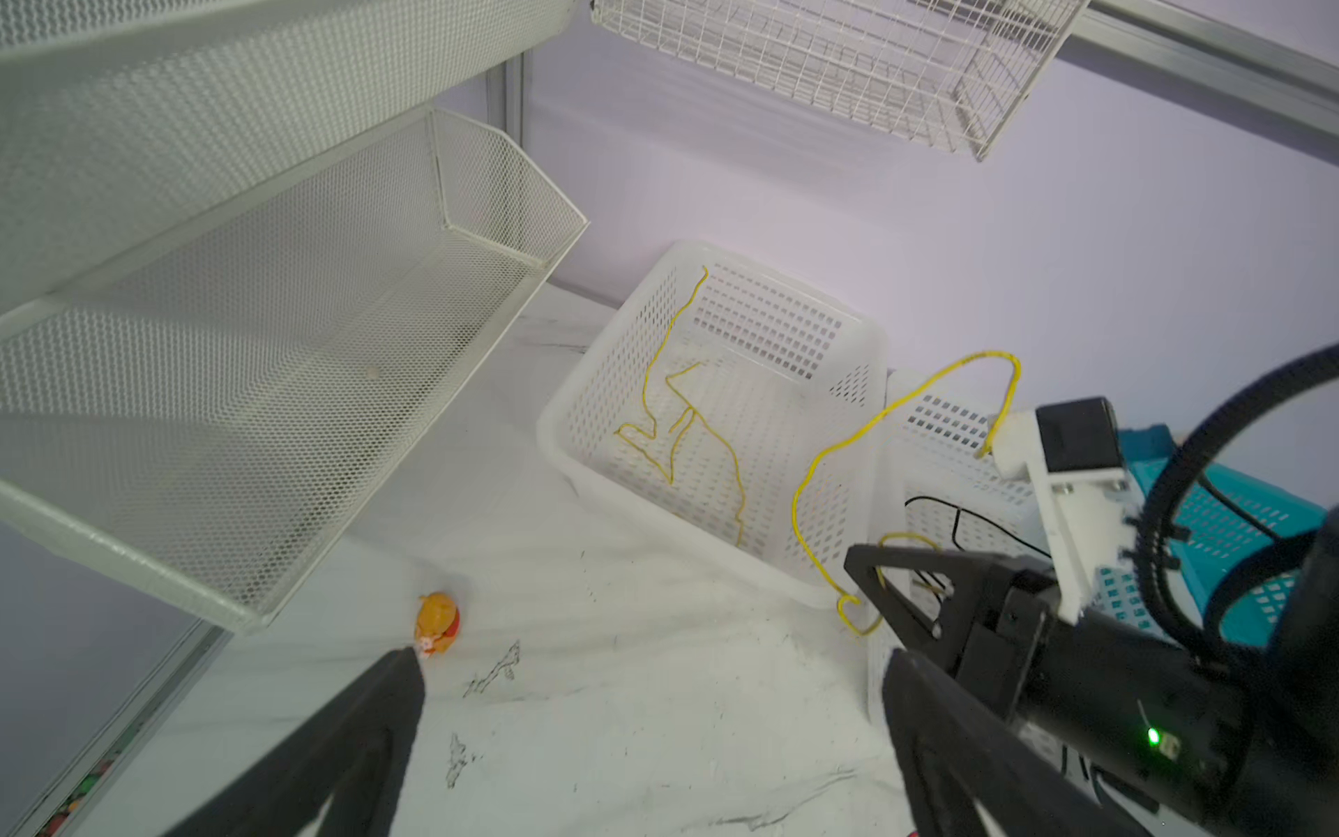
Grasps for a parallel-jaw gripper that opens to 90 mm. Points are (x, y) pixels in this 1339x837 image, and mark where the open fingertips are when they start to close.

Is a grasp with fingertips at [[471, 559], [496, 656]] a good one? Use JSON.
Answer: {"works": false, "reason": "misses"}

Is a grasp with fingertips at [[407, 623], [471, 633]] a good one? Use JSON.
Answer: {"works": true}

